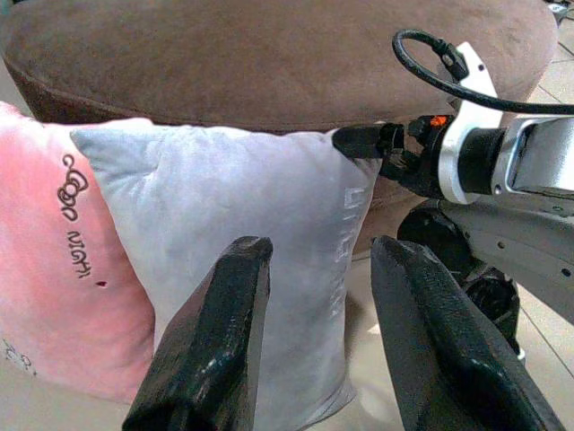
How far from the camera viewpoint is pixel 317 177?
0.987 feet

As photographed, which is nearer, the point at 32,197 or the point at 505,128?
the point at 505,128

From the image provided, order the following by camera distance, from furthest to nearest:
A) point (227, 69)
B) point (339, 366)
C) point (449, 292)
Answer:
1. point (339, 366)
2. point (227, 69)
3. point (449, 292)

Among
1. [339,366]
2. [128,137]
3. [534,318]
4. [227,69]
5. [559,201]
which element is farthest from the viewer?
[534,318]

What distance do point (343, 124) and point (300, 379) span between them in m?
0.28

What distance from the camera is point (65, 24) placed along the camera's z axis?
0.39 m

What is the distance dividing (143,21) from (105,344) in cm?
35.0

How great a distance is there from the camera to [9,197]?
331mm

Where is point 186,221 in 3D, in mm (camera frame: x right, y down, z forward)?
(-82, 4, 284)

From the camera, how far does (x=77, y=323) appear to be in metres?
0.39

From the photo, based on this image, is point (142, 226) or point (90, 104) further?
point (90, 104)

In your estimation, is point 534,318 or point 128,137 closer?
point 128,137

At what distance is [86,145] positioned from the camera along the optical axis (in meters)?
0.28

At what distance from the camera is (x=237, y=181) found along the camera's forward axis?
11.21 inches

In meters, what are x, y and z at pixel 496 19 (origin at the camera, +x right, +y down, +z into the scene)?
(0.252, -0.243, 0.443)

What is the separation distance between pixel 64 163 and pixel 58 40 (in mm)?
157

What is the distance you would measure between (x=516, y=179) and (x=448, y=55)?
9.6 centimetres

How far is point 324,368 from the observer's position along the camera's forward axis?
0.42m

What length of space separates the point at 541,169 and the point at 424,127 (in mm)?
83

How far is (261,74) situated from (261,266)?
1.007 feet

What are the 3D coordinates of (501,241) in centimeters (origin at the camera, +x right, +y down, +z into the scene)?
(16.9, 2.0, 29.2)

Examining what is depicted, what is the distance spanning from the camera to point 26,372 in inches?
17.98

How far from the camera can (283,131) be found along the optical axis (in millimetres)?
358
